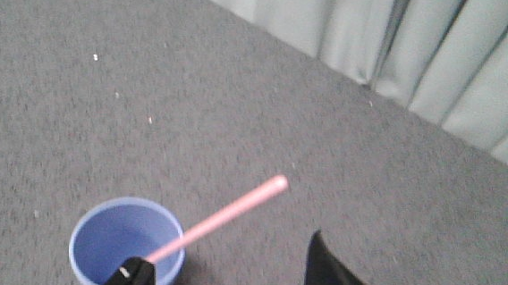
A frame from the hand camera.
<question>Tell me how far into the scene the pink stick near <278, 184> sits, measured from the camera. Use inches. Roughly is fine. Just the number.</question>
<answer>11</answer>
